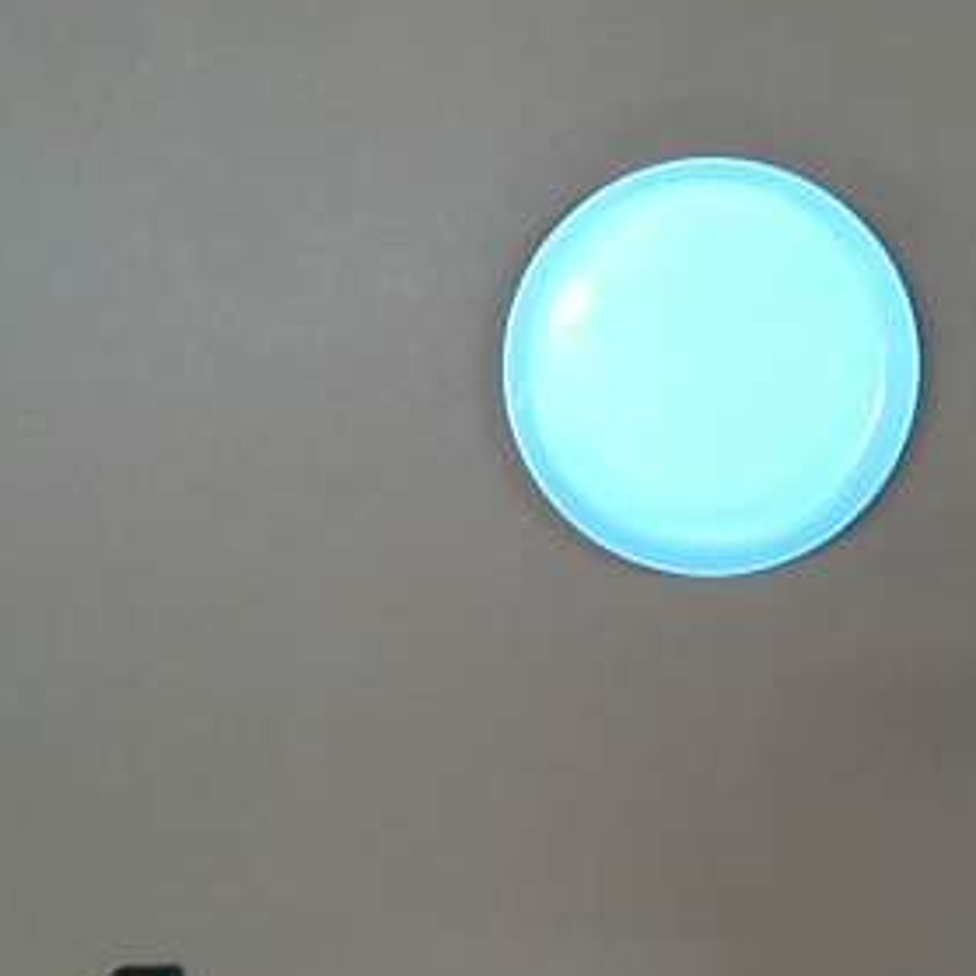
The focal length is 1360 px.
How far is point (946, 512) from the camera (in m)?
0.629
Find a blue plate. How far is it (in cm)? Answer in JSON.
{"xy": [711, 330], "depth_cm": 61.1}
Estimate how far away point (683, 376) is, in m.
0.613
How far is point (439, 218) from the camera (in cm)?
61.7
